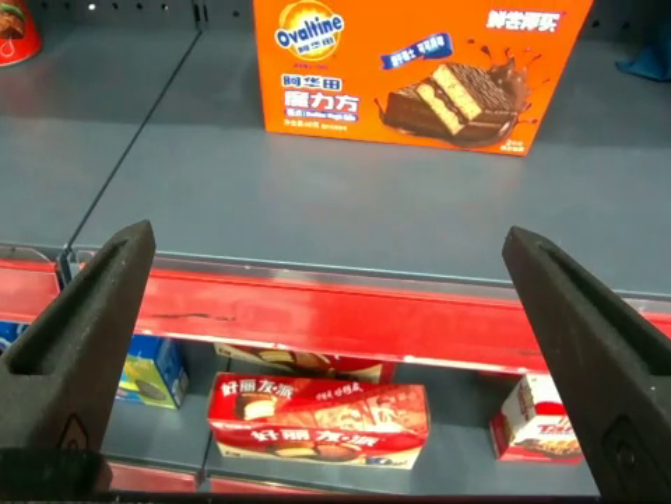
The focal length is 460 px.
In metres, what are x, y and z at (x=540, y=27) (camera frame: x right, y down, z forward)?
(0.104, -0.115, 0.241)

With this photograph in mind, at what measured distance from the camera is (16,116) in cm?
32.7

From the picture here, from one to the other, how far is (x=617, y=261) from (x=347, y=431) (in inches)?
12.34

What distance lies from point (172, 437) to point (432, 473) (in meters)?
0.31

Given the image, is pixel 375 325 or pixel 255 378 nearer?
pixel 375 325

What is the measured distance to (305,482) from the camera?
526 mm

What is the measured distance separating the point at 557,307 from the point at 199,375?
1.840ft

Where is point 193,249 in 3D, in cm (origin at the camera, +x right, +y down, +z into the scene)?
(-7.6, -0.1, 24.1)

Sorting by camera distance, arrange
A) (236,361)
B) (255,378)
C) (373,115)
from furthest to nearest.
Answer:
(236,361) → (255,378) → (373,115)

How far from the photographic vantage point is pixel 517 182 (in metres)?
0.28

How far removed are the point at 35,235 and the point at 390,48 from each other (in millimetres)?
228

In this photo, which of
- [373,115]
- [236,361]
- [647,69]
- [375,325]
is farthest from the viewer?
[236,361]

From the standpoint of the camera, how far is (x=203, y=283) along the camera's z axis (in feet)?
0.76

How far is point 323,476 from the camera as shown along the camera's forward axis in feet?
1.74

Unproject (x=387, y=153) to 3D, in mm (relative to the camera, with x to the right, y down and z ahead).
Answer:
(34, -64, 300)

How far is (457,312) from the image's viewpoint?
228 millimetres

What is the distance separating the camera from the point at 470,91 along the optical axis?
0.892ft

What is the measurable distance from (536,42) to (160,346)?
1.462ft

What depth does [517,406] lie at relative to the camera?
519mm

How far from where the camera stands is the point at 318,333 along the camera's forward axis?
9.40 inches

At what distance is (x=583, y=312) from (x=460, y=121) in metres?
0.21

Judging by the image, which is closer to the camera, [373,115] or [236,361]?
[373,115]

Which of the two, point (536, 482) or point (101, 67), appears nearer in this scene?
point (101, 67)
